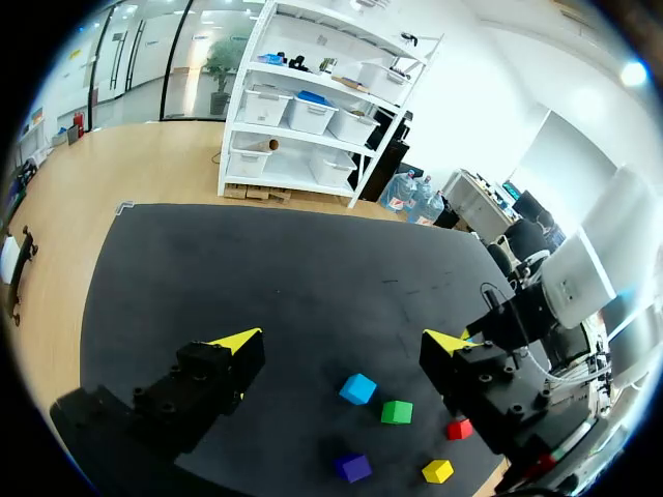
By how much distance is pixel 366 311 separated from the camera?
348mm

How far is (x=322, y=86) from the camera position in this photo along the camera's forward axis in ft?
4.509

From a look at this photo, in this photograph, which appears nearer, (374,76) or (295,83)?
(374,76)

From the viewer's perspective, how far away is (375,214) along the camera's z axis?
200.4 cm

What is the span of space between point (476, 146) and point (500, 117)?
60.7 centimetres

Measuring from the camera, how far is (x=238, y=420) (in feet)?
0.552

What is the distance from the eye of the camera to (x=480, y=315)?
0.470 meters

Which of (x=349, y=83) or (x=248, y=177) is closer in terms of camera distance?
(x=349, y=83)

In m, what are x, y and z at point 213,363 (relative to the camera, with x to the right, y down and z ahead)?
(-0.044, 0.039, 0.059)

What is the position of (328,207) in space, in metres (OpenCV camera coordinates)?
(-0.104, -0.378, 1.783)

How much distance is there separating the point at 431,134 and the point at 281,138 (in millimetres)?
1546

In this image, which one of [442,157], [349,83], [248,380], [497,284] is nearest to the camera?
[248,380]

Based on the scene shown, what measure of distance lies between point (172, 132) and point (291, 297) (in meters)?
2.808

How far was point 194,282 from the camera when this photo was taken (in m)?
0.254

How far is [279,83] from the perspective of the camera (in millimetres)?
1255

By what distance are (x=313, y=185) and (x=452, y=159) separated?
5.950ft

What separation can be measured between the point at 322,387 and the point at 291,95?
57.28 inches

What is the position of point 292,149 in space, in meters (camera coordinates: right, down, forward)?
(-0.430, -0.912, 1.736)

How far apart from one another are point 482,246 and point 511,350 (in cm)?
72.6

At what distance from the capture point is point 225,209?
1.193 ft

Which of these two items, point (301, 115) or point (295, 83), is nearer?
point (301, 115)

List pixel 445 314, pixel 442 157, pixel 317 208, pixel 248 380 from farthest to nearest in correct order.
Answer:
pixel 442 157, pixel 317 208, pixel 445 314, pixel 248 380

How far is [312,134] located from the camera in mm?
1296
